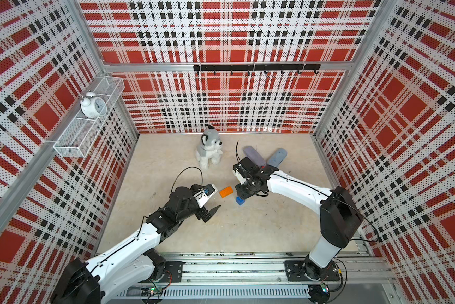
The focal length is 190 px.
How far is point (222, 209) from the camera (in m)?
0.920
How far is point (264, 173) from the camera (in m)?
0.632
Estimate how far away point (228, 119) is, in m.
1.226
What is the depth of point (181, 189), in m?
0.630
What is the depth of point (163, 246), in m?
0.820
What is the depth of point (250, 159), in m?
1.087
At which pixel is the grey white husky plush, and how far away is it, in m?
(209, 151), 1.003 m
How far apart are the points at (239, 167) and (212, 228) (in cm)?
33.7
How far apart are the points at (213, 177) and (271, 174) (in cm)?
48.4
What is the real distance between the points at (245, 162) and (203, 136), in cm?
29.6
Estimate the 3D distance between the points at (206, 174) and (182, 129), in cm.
40.1
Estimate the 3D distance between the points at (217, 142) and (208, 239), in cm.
45.1
